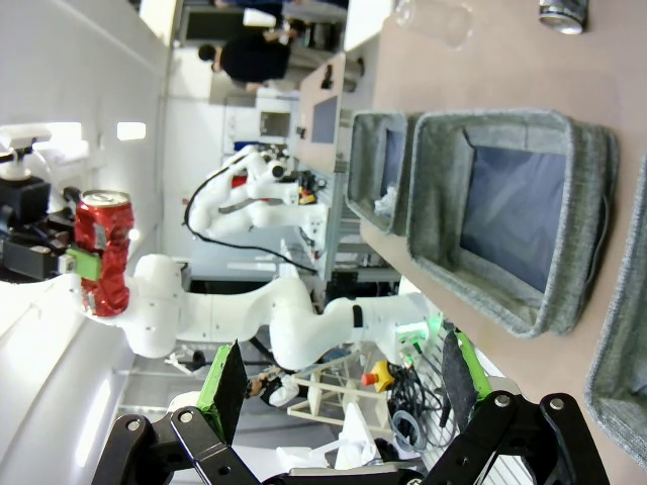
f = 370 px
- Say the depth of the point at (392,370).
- About 104.3 centimetres
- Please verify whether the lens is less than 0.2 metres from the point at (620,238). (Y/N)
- N
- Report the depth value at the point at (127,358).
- About 379.2 centimetres
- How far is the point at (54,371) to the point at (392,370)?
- About 259.6 centimetres
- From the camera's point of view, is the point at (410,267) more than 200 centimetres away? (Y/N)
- N
